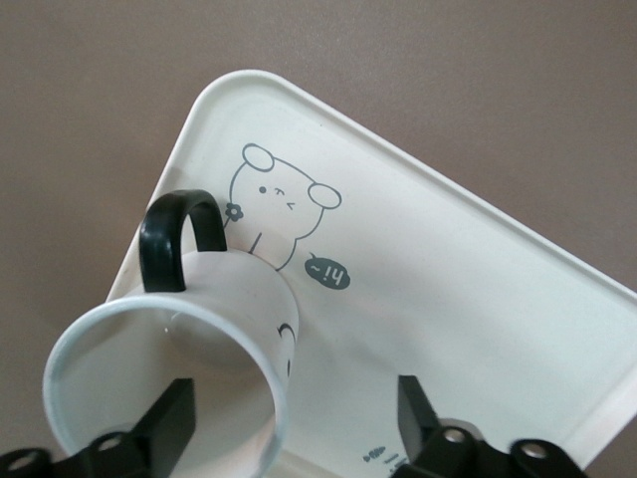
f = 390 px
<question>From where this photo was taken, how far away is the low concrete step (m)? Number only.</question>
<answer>not in view</answer>
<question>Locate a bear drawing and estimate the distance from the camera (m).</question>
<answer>column 284, row 204, 0.212 m</answer>
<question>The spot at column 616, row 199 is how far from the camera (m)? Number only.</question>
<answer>0.207</answer>
